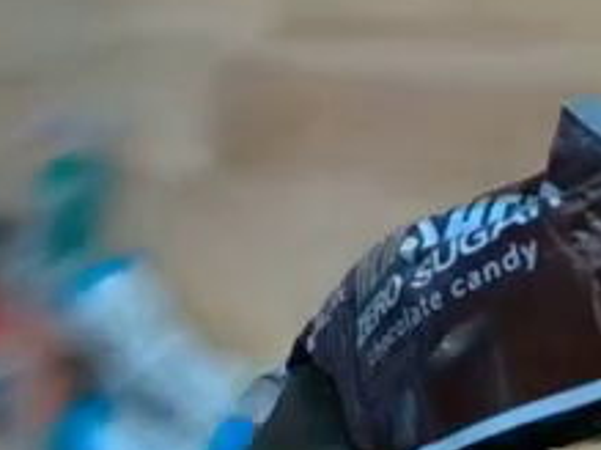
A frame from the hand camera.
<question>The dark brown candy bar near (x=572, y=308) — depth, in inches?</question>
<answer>About 3.0 in.</answer>
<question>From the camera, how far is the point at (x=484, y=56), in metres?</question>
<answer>About 0.244 m.</answer>
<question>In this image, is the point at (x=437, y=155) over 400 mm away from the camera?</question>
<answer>No.</answer>
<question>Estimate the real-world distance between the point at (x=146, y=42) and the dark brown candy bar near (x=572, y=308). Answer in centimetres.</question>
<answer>About 26.6 cm.</answer>
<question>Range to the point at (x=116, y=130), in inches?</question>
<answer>About 13.1 in.</answer>
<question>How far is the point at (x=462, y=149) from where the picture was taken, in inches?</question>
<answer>About 9.8 in.</answer>
